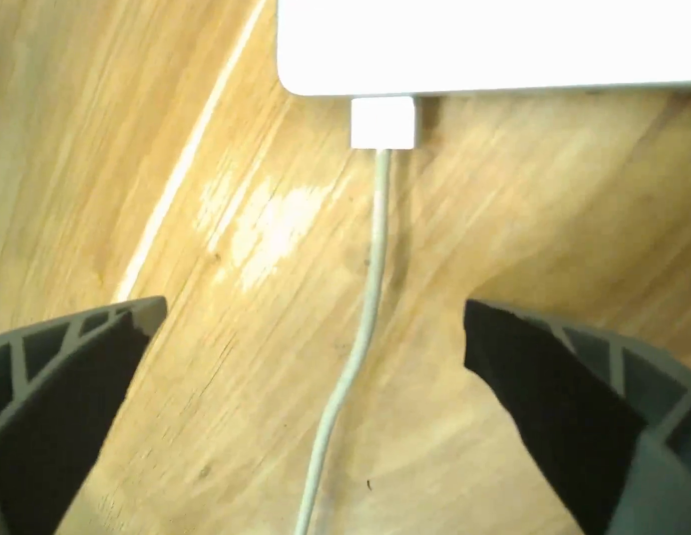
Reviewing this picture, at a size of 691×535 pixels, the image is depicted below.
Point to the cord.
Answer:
(370, 315)

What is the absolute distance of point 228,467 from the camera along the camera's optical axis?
0.595 ft

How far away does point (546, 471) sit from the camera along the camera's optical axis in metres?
0.09

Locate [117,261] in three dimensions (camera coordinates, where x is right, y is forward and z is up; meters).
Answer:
(-0.092, 0.192, 0.001)

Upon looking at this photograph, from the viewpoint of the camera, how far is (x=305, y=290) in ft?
0.49

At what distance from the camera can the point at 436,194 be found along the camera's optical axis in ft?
0.40

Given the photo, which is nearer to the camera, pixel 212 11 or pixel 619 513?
pixel 619 513

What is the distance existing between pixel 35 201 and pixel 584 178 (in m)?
0.23

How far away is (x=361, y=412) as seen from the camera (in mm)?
147

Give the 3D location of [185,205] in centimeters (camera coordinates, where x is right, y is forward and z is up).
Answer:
(-5.6, 16.6, 2.0)

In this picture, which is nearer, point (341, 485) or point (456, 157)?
point (456, 157)

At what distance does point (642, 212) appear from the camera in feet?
0.33

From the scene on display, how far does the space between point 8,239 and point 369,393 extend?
21.5 centimetres

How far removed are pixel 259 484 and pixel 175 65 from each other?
15.0 centimetres

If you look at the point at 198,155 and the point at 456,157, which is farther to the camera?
the point at 198,155

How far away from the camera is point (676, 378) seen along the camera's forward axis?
2.84 inches

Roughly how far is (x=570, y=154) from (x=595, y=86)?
20mm

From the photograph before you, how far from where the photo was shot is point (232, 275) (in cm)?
16.2
